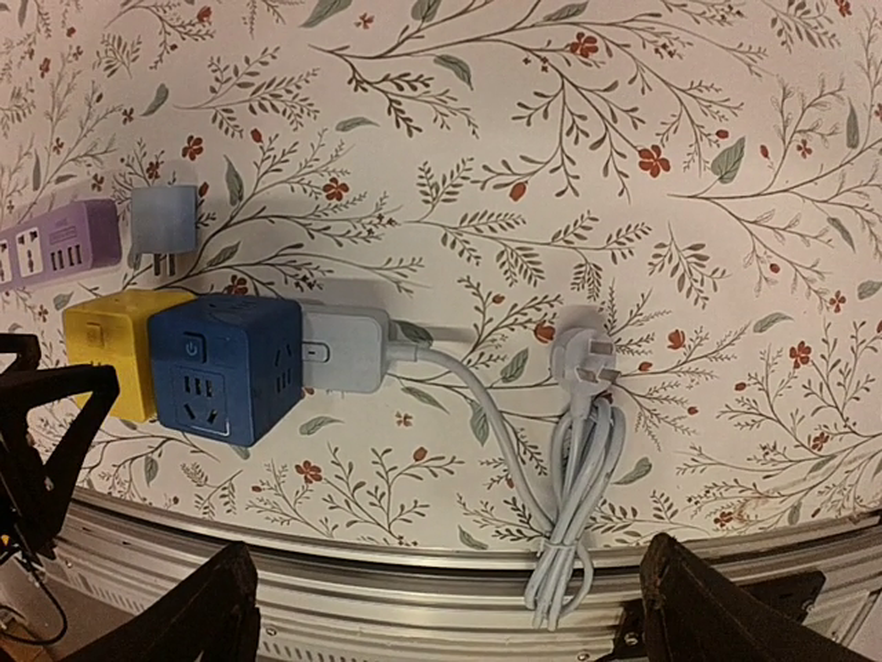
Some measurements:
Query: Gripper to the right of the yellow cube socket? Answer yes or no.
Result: Yes
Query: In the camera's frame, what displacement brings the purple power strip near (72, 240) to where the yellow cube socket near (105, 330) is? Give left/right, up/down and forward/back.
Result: Right 8.1 centimetres / down 6.1 centimetres / back 5.1 centimetres
